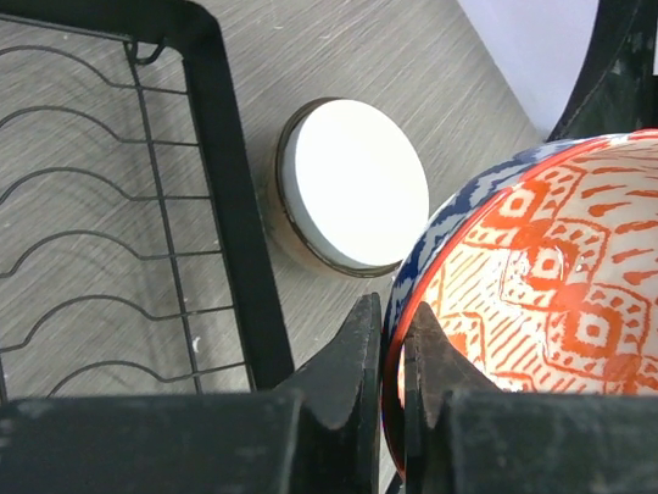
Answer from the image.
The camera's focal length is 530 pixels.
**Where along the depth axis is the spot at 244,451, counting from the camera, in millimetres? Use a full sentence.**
From the lens, the spot at 244,451 is about 36 millimetres away.

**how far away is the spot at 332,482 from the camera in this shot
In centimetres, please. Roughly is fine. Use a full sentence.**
The camera sees the spot at 332,482 at a depth of 5 centimetres.

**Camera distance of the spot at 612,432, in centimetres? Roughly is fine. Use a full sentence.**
Along the camera's viewing axis, the spot at 612,432 is 3 centimetres out.

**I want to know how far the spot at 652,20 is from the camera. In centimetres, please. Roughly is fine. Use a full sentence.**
Relative to the camera, the spot at 652,20 sits at a depth of 19 centimetres.

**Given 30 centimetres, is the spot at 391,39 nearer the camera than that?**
no

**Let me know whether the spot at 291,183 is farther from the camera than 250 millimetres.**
yes

